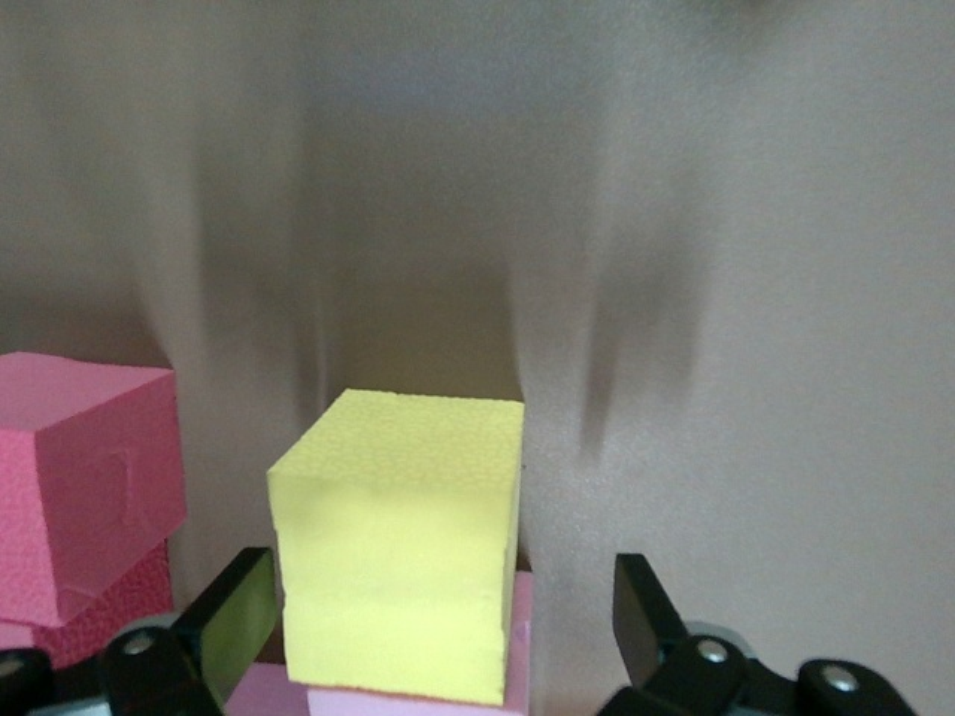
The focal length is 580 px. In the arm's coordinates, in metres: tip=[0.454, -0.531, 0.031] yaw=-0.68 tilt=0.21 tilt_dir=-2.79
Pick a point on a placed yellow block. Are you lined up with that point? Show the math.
Placed yellow block: at (403, 545)
Going straight down, the gripper lands at: (445, 582)
Offset right in the picture ≈ -0.006 m
Offset up in the picture ≈ 0.025 m
Picture right, in the arm's axes = (cos(yaw), sin(yaw)) = (cos(-0.68), sin(-0.68)) = (0.778, -0.629)
Picture up, in the arm's axes = (-sin(yaw), cos(yaw)) = (0.629, 0.778)
Move = offset right * picture right + offset up * picture up = -0.006 * (0.778, -0.629) + 0.025 * (0.629, 0.778) = (0.011, 0.023) m
New position = tip + move = (0.454, -0.531) + (0.011, 0.023) = (0.465, -0.508) m
Length of the move = sqrt(0.011^2 + 0.023^2) = 0.025 m
Lined up (within 0.02 m)? 0.025 >= 0.02, so no
